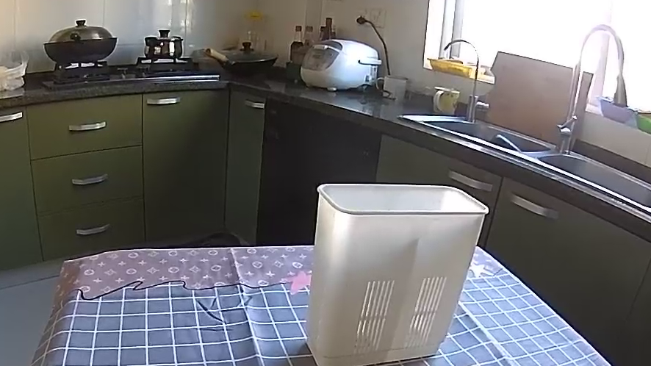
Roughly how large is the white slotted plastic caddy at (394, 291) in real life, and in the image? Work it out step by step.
True size ≈ 16.2 cm
Edges: (388, 361), (404, 185)
Apparent size = √((404 - 388)² + (361 - 185)²) = 177 px
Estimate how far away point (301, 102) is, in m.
1.486
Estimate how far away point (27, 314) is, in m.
1.554
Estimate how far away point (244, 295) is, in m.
0.500
